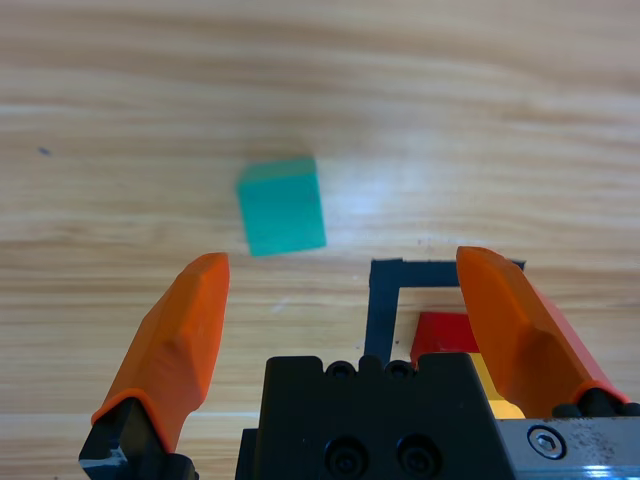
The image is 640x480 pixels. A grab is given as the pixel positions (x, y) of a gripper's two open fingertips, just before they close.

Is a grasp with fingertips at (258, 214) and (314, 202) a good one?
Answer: No

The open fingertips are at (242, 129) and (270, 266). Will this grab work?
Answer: Yes

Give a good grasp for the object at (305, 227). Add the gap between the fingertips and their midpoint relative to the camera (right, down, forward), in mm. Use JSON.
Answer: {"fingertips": [[229, 207], [339, 191]], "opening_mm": 63, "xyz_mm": [-20, -25, 223]}

